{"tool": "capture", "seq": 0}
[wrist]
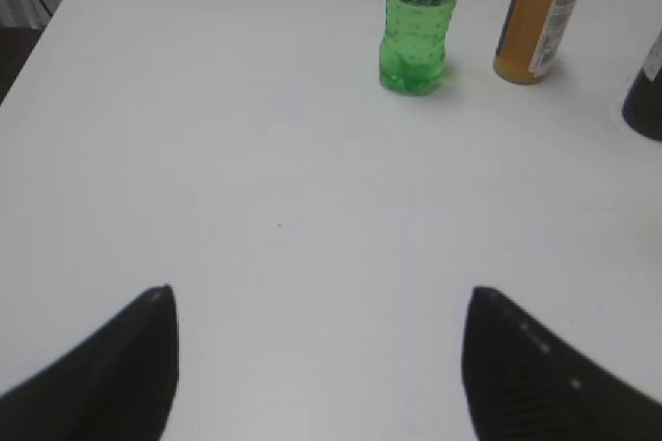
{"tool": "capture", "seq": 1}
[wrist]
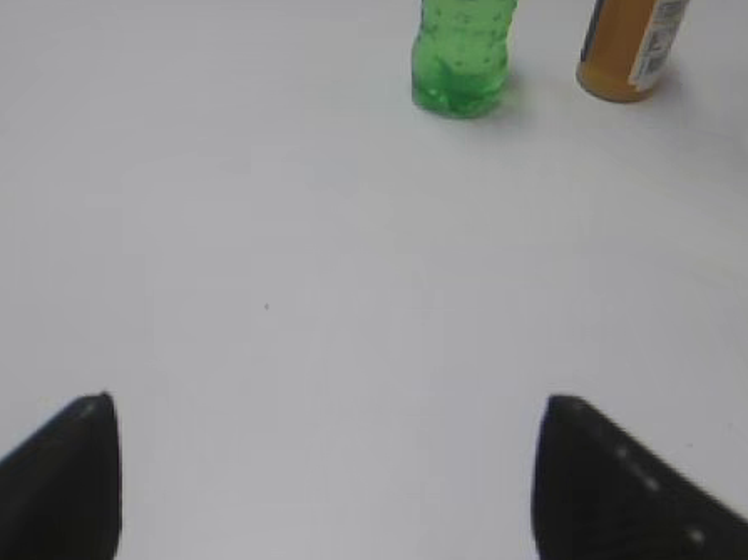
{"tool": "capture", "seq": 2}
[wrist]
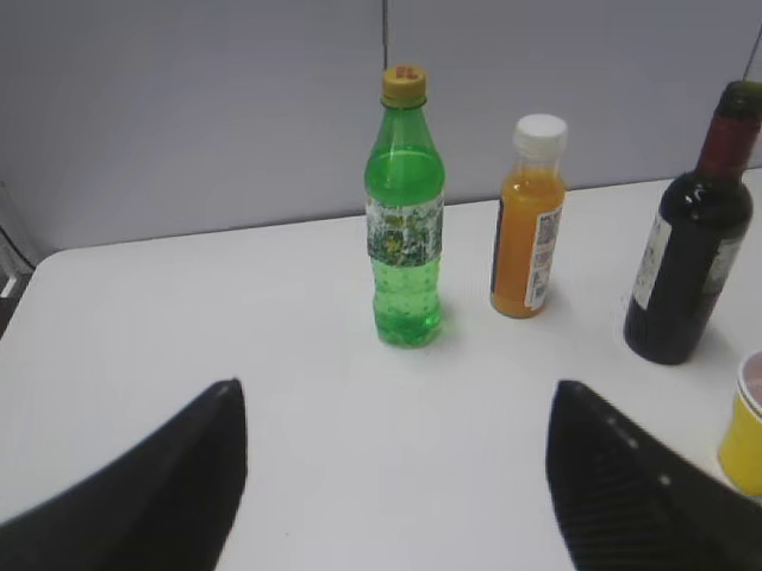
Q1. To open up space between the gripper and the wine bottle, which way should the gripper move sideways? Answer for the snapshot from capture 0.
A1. Left

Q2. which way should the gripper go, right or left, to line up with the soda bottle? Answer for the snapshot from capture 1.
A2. Right

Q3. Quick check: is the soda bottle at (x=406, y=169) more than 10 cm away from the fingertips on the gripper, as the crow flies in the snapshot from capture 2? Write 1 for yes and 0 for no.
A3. 1

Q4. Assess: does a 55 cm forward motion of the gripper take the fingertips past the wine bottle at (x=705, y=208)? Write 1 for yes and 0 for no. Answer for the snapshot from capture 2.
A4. 1

